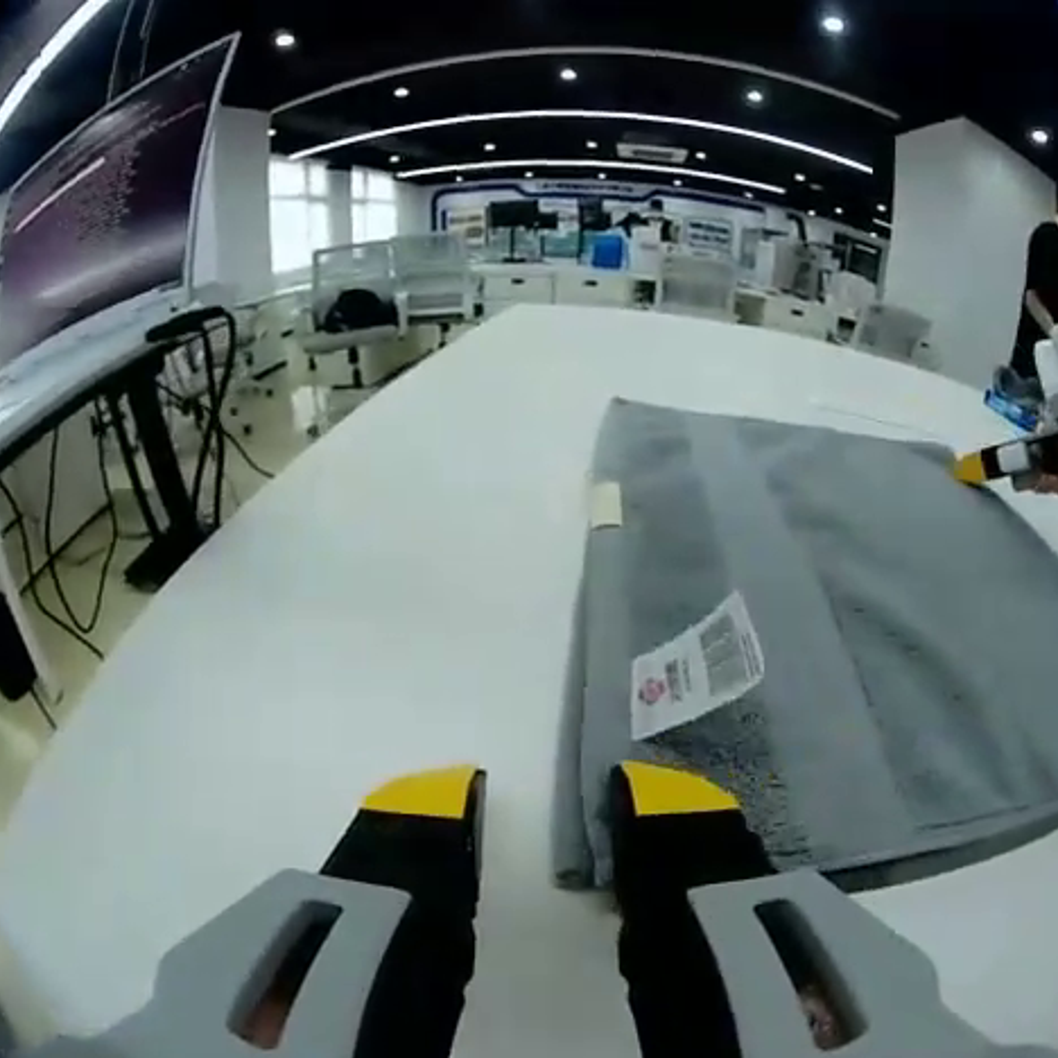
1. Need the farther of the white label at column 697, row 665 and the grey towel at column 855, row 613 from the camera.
The grey towel
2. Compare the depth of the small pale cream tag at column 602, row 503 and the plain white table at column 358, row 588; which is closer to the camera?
The plain white table
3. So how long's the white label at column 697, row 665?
4.5 cm
